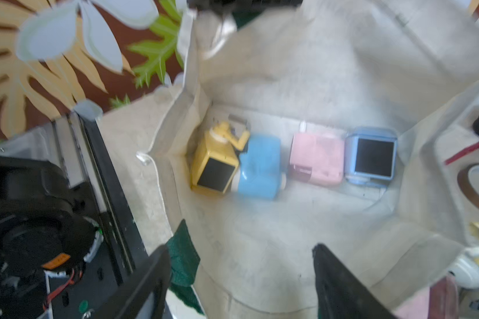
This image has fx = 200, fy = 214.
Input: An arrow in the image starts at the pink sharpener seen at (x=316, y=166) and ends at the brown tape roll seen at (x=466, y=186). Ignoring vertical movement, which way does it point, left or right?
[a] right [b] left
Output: a
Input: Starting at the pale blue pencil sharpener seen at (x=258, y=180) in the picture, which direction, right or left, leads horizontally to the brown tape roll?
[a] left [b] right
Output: b
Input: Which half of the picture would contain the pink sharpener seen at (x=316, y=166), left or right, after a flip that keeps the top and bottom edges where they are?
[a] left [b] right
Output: a
